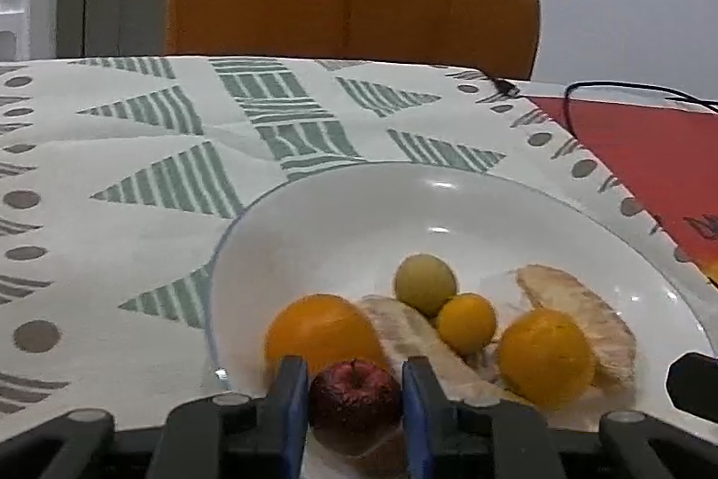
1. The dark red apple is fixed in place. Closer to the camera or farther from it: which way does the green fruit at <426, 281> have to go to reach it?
Closer
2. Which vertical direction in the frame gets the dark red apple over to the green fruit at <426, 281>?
Up
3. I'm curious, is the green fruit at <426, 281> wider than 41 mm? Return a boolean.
False
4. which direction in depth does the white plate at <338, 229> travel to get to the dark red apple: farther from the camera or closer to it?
Closer
